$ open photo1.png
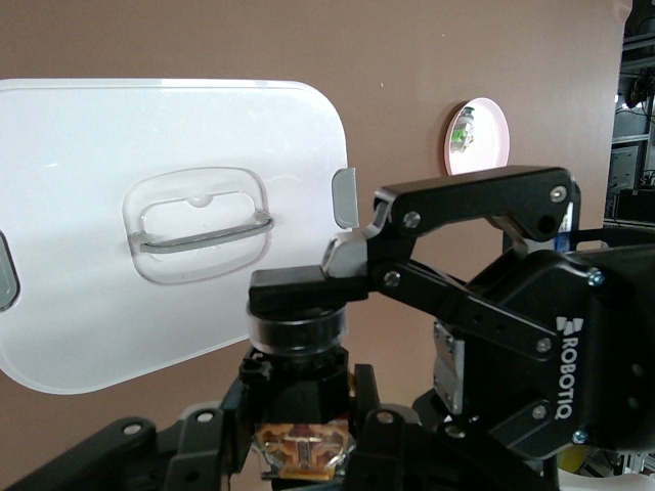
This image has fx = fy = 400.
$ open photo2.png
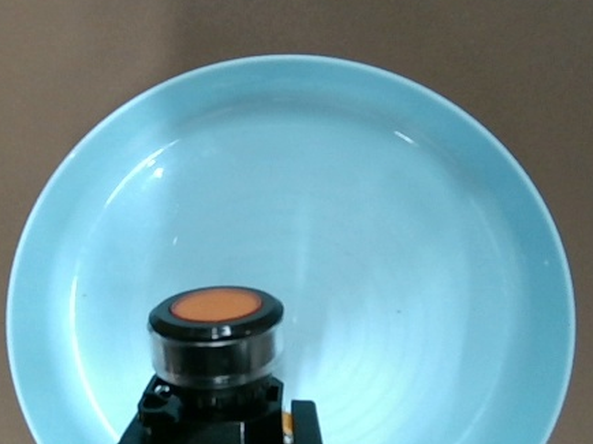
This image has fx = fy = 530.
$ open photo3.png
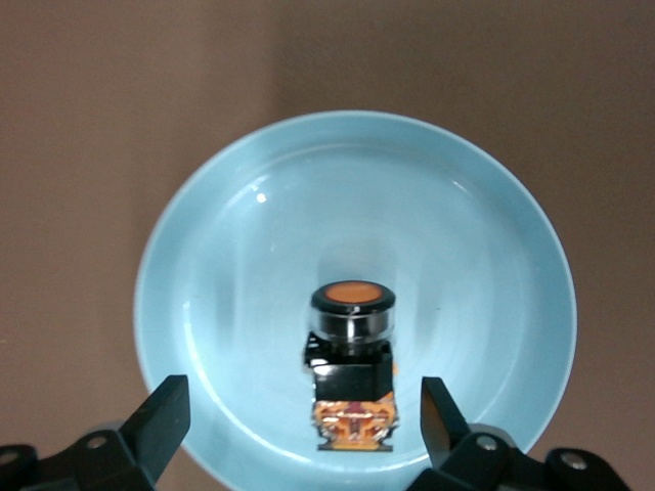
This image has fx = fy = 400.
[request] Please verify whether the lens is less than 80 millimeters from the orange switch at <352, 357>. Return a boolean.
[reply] false
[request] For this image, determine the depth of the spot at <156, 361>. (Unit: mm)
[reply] 180 millimeters
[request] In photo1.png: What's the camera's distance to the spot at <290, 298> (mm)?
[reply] 125 millimeters
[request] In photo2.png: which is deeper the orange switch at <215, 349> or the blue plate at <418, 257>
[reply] the blue plate
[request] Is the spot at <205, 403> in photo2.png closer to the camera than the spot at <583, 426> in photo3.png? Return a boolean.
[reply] true
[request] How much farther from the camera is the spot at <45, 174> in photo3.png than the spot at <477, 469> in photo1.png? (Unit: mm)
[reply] 89 millimeters
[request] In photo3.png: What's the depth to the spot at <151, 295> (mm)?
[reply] 175 millimeters
